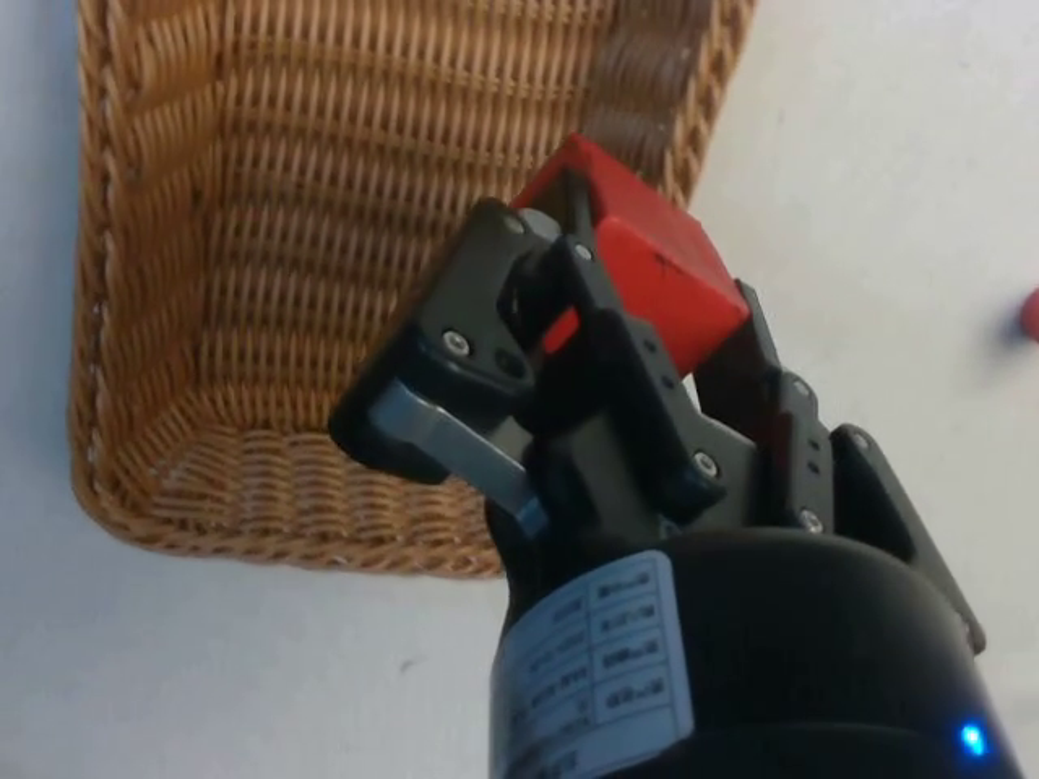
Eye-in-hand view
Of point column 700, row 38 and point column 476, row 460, point column 700, row 38 is lower.
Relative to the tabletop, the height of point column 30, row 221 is 0in.
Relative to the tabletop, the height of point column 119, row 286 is 2in.
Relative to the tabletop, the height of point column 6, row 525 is 0in.
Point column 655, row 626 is 11in above the tabletop.
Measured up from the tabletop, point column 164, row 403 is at 1in.
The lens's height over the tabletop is 14in.
